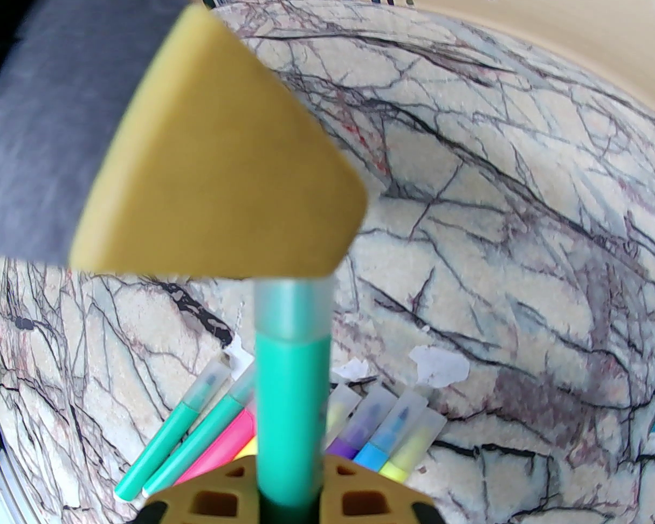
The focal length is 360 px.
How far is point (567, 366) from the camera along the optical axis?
171 millimetres

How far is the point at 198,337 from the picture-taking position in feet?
0.757

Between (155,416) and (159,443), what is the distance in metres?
0.027

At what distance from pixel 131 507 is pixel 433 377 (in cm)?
22.4

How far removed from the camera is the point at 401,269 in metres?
0.223

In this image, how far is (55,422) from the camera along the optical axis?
8.66 inches

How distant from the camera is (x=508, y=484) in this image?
0.151 metres

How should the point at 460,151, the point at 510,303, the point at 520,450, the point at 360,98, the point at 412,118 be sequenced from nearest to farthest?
the point at 520,450 < the point at 510,303 < the point at 460,151 < the point at 412,118 < the point at 360,98

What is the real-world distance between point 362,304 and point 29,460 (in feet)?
1.114

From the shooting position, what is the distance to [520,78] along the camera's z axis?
0.917 ft

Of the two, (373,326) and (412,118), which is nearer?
(373,326)

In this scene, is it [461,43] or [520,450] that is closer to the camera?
[520,450]

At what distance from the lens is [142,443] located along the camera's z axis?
202 mm

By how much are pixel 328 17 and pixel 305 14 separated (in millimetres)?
41

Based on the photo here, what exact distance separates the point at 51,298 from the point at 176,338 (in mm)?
177

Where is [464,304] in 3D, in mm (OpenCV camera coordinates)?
(82, 25, 204)

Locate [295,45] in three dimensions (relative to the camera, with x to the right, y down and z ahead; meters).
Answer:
(-0.032, -0.257, 0.372)

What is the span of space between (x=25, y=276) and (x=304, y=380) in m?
0.421

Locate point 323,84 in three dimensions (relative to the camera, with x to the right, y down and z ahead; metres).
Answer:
(-0.001, -0.172, 0.322)

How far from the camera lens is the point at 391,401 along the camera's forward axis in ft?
0.597

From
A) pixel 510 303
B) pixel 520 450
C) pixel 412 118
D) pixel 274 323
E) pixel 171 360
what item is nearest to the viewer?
pixel 274 323

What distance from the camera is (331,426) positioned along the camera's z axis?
0.592ft

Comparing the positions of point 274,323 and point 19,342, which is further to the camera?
point 19,342
